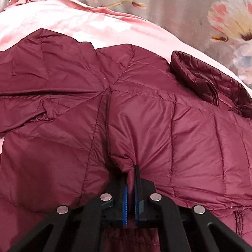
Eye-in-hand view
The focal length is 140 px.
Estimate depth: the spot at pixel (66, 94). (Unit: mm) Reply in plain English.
In camera coordinates, the spot at pixel (66, 94) has a depth of 141mm.
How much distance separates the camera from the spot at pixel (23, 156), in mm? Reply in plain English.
From the viewpoint of this photo, the spot at pixel (23, 156) is 89mm away.
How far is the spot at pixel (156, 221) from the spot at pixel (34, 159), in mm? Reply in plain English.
The 3D distance between the spot at pixel (156, 221) and the spot at pixel (34, 159) comes to 96mm.
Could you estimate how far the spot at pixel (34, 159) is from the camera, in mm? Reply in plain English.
Looking through the camera, the spot at pixel (34, 159) is about 91mm away.
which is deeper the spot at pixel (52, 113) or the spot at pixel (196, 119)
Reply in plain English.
Of the spot at pixel (52, 113) and the spot at pixel (196, 119), the more distant from the viewpoint is the spot at pixel (196, 119).
